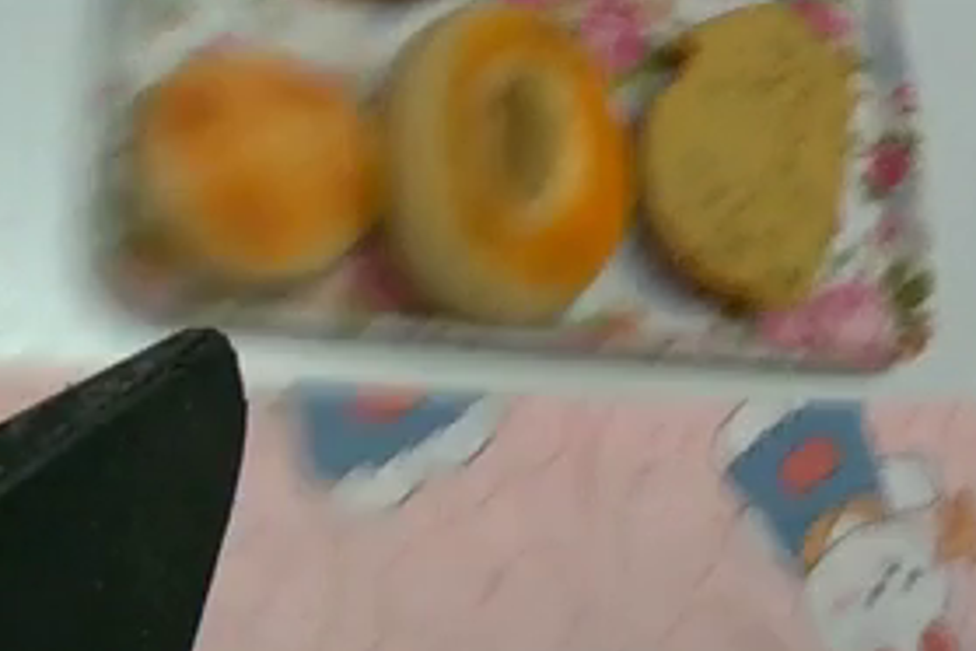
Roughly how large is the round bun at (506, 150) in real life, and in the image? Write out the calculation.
True size ≈ 9.2 cm
Edges: (501, 7), (512, 318)
Apparent size = sqrt((512 - 501)^2 + (318 - 7)^2) = 311 px
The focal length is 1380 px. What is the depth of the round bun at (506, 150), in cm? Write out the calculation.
Depth = focal length * true size / apparent size = 1380 * 9.2 / 311 = 40.8 cm
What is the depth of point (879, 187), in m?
0.528
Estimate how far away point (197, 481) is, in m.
0.137
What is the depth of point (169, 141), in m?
0.358
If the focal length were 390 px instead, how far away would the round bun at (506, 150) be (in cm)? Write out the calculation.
Depth = focal length * true size / apparent size = 390 * 9.2 / 311 = 11.5 cm
